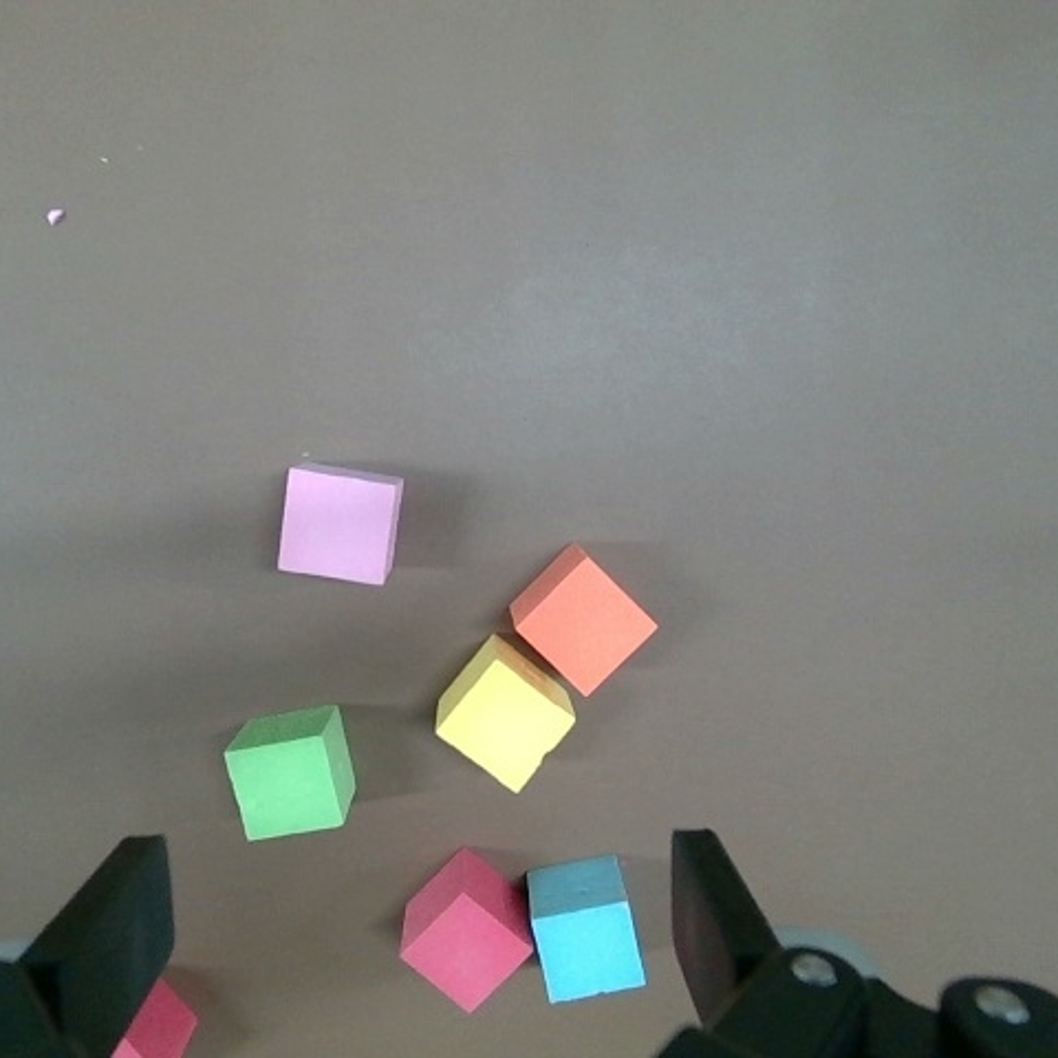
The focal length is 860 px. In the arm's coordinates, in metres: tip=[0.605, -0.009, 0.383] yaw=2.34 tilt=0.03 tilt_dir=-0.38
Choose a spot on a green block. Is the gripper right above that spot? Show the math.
Green block: pixel (289, 759)
Spot straight below the gripper: (470, 549)
Offset right in the image ≈ -0.108 m
Offset up in the image ≈ -0.116 m
Image right, in the arm's axes = (cos(yaw), sin(yaw)) = (cos(2.34), sin(2.34)) = (-0.696, 0.718)
Image up, in the arm's axes = (-sin(yaw), cos(yaw)) = (-0.718, -0.696)
Move = offset right × image right + offset up × image up = -0.108 × (-0.696, 0.718) + (-0.116) × (-0.718, -0.696) = (0.158, 0.003) m
New position = tip + move = (0.605, -0.009) + (0.158, 0.003) = (0.763, -0.006) m
Length of the move = √(0.158² + 0.003²) = 0.158 m
Lined up (within 0.02 m)? 0.158 ≥ 0.02, so no
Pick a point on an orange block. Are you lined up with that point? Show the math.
Orange block: pixel (574, 616)
Spot straight below the gripper: (470, 549)
Offset right in the image ≈ 0.061 m
Offset up in the image ≈ -0.031 m
Image right, in the arm's axes = (cos(yaw), sin(yaw)) = (cos(2.34), sin(2.34)) = (-0.696, 0.718)
Image up, in the arm's axes = (-sin(yaw), cos(yaw)) = (-0.718, -0.696)
Move = offset right × image right + offset up × image up = 0.061 × (-0.696, 0.718) + (-0.031) × (-0.718, -0.696) = (-0.020, 0.065) m
New position = tip + move = (0.605, -0.009) + (-0.020, 0.065) = (0.585, 0.056) m
Length of the move = √((-0.020)² + 0.065²) = 0.068 m
Lined up (within 0.02 m)? 0.068 ≥ 0.02, so no
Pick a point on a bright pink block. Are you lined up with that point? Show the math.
Bright pink block: pixel (466, 937)
Spot straight below the gripper: (470, 549)
Offset right in the image ≈ -0.005 m
Offset up in the image ≈ -0.233 m
Image right, in the arm's axes = (cos(yaw), sin(yaw)) = (cos(2.34), sin(2.34)) = (-0.696, 0.718)
Image up, in the arm's axes = (-sin(yaw), cos(yaw)) = (-0.718, -0.696)
Move = offset right × image right + offset up × image up = -0.005 × (-0.696, 0.718) + (-0.233) × (-0.718, -0.696) = (0.171, 0.159) m
New position = tip + move = (0.605, -0.009) + (0.171, 0.159) = (0.776, 0.150) m
Length of the move = √(0.171² + 0.159²) = 0.233 m
Lined up (within 0.02 m)? 0.233 ≥ 0.02, so no
